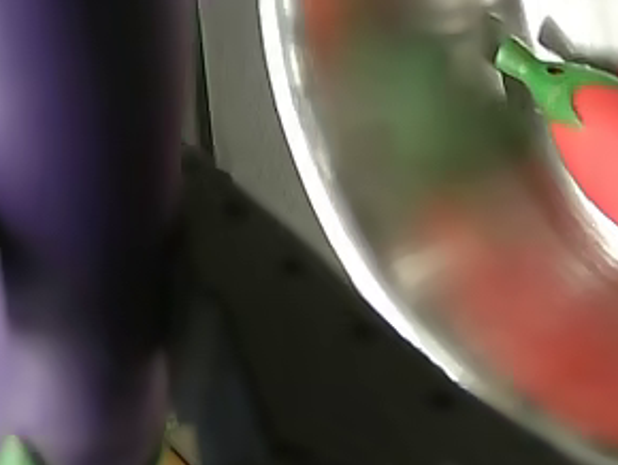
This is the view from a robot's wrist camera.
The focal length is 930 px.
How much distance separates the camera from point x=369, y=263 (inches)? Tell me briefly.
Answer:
Looking through the camera, point x=369, y=263 is about 11.7 inches away.
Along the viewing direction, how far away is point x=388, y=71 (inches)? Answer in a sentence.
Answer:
From the look of it, point x=388, y=71 is 11.9 inches from the camera.
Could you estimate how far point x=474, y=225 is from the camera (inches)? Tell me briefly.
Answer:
The depth at point x=474, y=225 is 12.2 inches.
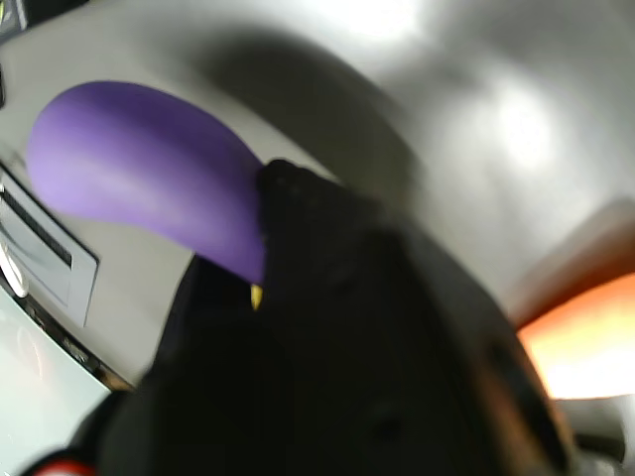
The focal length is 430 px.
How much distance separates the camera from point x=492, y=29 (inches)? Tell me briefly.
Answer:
Looking through the camera, point x=492, y=29 is about 4.0 inches away.
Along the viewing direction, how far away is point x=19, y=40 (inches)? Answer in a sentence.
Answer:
From the look of it, point x=19, y=40 is 6.5 inches from the camera.
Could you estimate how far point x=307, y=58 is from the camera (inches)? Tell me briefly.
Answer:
The depth at point x=307, y=58 is 5.1 inches.
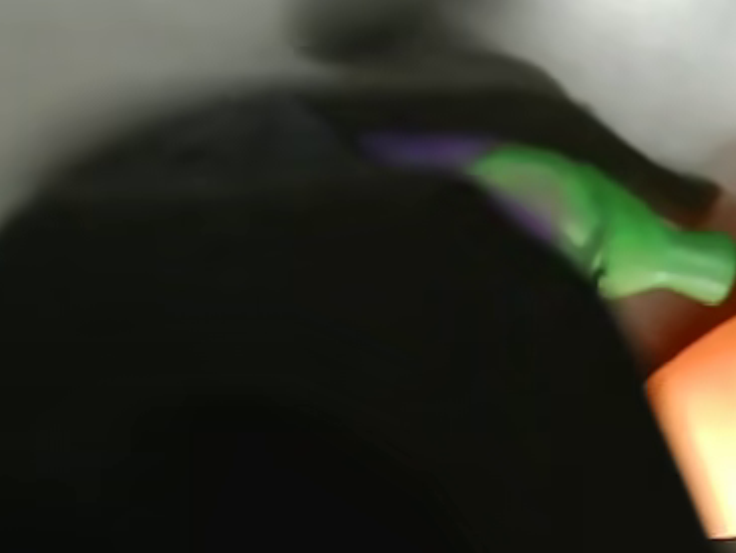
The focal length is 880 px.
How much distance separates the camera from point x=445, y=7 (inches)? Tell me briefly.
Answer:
Looking through the camera, point x=445, y=7 is about 4.9 inches away.
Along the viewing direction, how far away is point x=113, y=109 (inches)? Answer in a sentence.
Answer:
From the look of it, point x=113, y=109 is 5.7 inches from the camera.
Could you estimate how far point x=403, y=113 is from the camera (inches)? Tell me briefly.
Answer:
The depth at point x=403, y=113 is 5.5 inches.
